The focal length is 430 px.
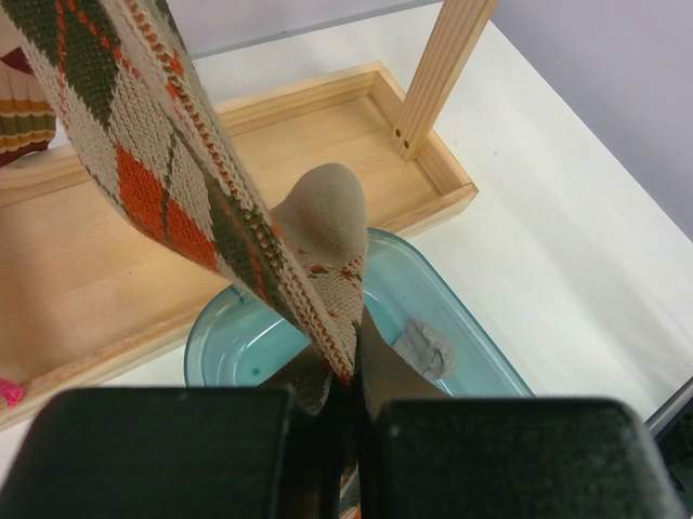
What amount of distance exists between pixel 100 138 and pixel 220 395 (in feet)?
0.307

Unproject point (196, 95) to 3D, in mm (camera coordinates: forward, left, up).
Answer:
(76, 28, 30)

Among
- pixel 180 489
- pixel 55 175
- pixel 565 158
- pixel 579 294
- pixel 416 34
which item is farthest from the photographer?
pixel 416 34

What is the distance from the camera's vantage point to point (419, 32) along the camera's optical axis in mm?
708

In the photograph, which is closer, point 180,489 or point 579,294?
point 180,489

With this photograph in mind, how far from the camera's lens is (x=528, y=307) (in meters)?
0.526

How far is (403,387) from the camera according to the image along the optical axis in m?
0.082

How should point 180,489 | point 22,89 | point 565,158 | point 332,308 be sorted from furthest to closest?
point 565,158 > point 22,89 > point 332,308 > point 180,489

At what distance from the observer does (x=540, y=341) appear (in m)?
0.510

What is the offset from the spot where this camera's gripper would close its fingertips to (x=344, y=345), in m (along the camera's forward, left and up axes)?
(-0.046, 0.000, -0.002)

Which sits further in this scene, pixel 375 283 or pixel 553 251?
pixel 553 251

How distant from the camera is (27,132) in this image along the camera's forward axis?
1.185 ft

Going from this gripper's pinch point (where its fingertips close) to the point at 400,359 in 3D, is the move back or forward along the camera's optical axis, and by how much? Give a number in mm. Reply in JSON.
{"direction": "back", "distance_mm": 50}

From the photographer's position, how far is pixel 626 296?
563 millimetres

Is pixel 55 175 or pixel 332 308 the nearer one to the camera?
pixel 332 308

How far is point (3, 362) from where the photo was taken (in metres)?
0.384

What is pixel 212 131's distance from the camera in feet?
0.256

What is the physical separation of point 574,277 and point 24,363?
62.5 centimetres

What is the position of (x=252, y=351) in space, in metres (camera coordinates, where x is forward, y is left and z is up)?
(0.438, 0.103, -0.094)

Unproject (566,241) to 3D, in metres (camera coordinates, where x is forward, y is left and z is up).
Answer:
(0.582, -0.295, 0.027)

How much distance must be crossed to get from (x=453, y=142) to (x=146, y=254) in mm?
436

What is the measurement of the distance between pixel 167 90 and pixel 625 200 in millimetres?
722

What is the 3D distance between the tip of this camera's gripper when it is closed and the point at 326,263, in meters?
0.033

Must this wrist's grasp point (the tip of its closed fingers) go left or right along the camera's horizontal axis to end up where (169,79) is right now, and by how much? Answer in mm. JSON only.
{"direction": "left", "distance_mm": 31}

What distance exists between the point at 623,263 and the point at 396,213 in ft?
1.085

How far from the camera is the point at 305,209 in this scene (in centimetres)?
13.2

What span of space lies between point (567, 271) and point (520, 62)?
39.8cm
